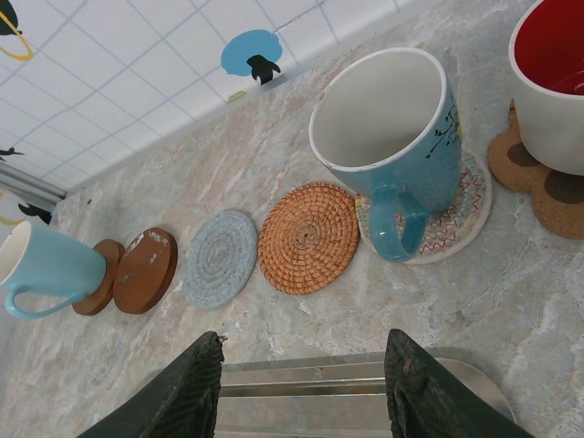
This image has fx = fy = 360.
**If this photo were flipped left to right, would the pale blue cup at (384, 127) appear to the right or left of the red-lined cup at (546, 45)?**
right

**To bring the pale blue cup at (384, 127) into the middle of the view after focusing on the red-lined cup at (546, 45), should I tell the operator to pan right or left?**
left

